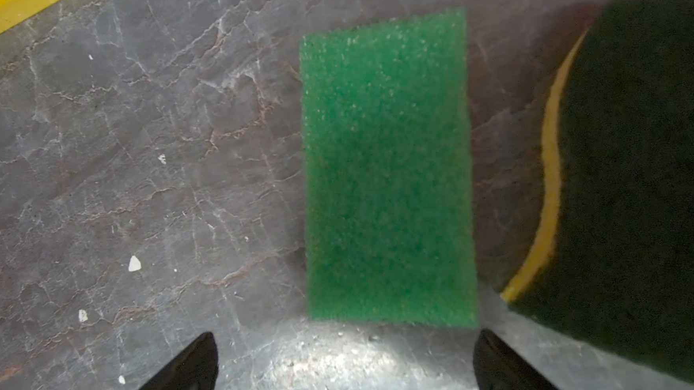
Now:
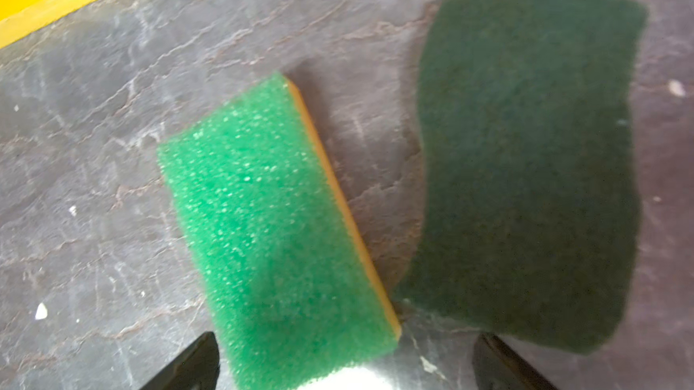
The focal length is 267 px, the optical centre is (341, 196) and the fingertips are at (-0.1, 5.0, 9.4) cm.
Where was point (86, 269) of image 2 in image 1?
[181, 218]
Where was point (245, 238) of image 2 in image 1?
[366, 164]
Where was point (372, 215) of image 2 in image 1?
[501, 142]
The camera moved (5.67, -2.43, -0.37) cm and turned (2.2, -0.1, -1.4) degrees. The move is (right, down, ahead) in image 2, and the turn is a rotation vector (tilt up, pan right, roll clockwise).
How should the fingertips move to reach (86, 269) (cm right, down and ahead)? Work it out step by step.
Match in image 1: (181, 218)
Lens distortion: small
Without the rotation = (181, 218) rotated by (-2.2, 0.1, 1.4) degrees = (180, 224)
Parallax in x = 180 - 86 = 94 px
Pixels from centre = 180 - 341 = -161 px
Depth = (focal length * move right - pixels from centre * move ahead) / parallax = (267 * 5.67 - (-161) * (-0.37)) / 94 = (1513.89 - 59.57) / 94 = 1454.32 / 94 = 15.5 cm
Right of the camera ~ -14.9 cm
Down from the camera ~ 4.0 cm
From the fingertips = (right, down, depth) - fingertips = (-14.9, 4.0, 15.5) - (-0.1, 5.0, 9.4) = (-14.8, -1.0, 6.1) cm
If I closed now, would that point be between the fingertips? no
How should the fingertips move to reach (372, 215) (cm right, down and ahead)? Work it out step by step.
Match in image 1: (501, 142)
Lens distortion: small
Without the rotation = (501, 142) rotated by (-2.2, 0.1, 1.4) degrees = (502, 156)
Parallax in x = 502 - 372 = 130 px
Pixels from centre = 502 - 341 = 161 px
Depth = (focal length * move right - pixels from centre * move ahead) / parallax = (267 * 5.67 - 161 * (-0.37)) / 130 = (1513.89 - (-59.57)) / 130 = 1573.46 / 130 = 12.1 cm
Right of the camera = (x - centre x) * depth / focal length = (372 - 341) * 12.1 / 267 = 1.4 cm
Down from the camera = (y - centre y) * depth / focal length = (215 - 196) * 12.1 / 267 = 0.9 cm
From the fingertips = (right, down, depth) - fingertips = (1.4, 0.9, 12.1) - (-0.1, 5.0, 9.4) = (1.5, -4.1, 2.7) cm
If I closed now, would that point be between the fingertips? no
